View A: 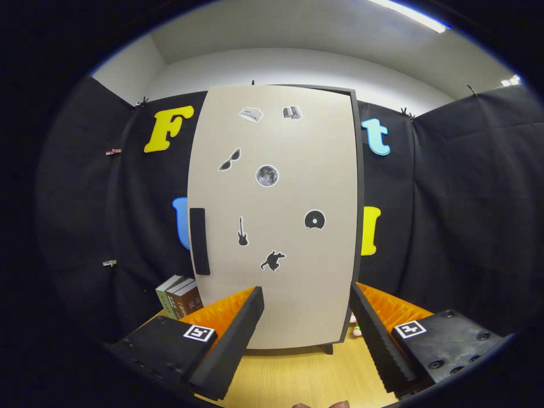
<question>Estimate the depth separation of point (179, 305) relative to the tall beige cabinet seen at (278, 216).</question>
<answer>14.2 centimetres</answer>
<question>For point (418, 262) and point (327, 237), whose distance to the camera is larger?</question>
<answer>point (418, 262)</answer>
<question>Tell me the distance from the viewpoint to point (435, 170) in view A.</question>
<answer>72.1 centimetres</answer>
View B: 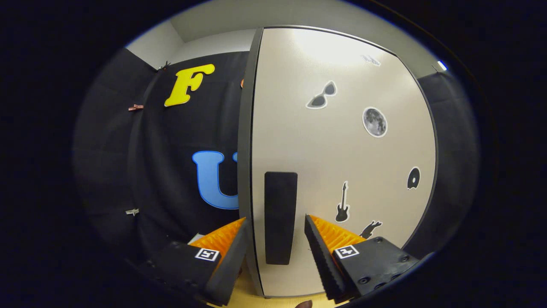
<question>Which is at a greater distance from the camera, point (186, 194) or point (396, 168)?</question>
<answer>point (186, 194)</answer>
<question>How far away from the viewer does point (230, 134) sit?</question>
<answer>53.8 centimetres</answer>
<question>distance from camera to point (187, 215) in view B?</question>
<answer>54.4 centimetres</answer>
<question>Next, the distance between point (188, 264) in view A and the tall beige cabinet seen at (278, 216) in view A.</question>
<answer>75.6 centimetres</answer>
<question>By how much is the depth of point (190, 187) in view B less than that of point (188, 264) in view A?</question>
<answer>29.2 centimetres</answer>
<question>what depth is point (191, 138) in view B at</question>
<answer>54.4 centimetres</answer>
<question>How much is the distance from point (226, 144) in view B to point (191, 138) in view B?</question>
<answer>18.2 centimetres</answer>
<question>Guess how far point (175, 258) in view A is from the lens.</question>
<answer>84.6 centimetres</answer>
